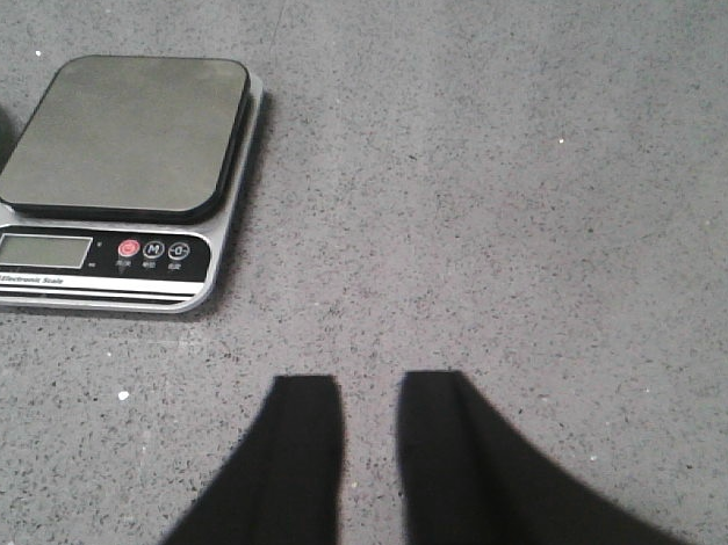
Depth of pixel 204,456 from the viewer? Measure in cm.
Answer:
Roughly 28.8 centimeters.
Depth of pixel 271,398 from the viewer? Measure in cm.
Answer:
Roughly 11.1 centimeters.
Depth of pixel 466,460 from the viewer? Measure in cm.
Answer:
Roughly 8.7 centimeters.
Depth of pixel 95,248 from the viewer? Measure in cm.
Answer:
Roughly 33.1 centimeters.
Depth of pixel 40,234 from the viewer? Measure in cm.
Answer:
Roughly 33.7 centimeters.
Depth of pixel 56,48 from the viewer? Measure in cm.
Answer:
Roughly 46.8 centimeters.
